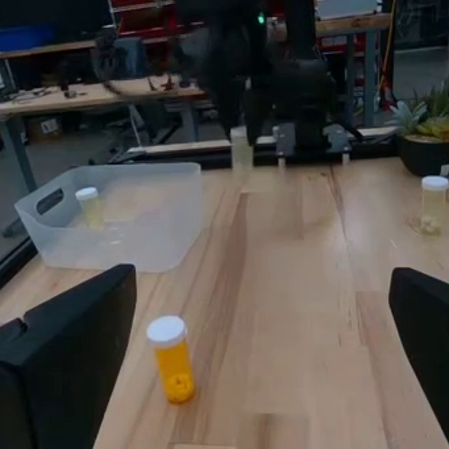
(1) would the bottle located at (167, 328) be more than 0.054 metres across
True or false?
Solution: false
(2) Which one is less deep in the scene, the small green potted plant located at (443, 141) or the bottle located at (167, 328)?
Solution: bottle
